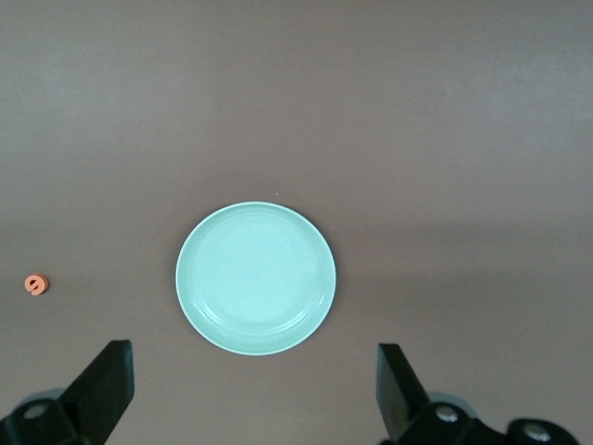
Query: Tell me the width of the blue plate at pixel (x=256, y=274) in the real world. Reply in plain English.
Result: My estimate is 8 inches.
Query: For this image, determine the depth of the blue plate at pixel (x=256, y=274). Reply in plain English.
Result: Around 21 inches.
